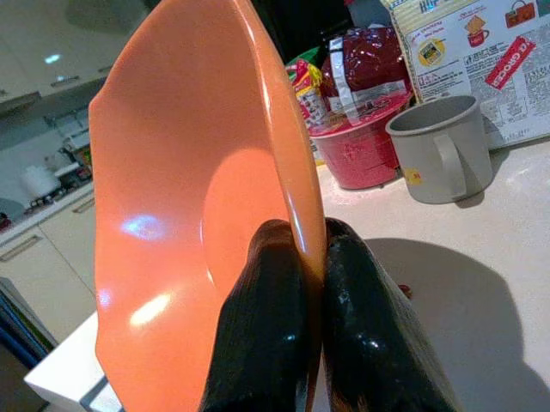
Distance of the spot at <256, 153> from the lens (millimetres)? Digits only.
169
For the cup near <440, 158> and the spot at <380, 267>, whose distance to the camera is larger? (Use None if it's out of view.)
cup near <440, 158>
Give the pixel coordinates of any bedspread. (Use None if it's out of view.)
None
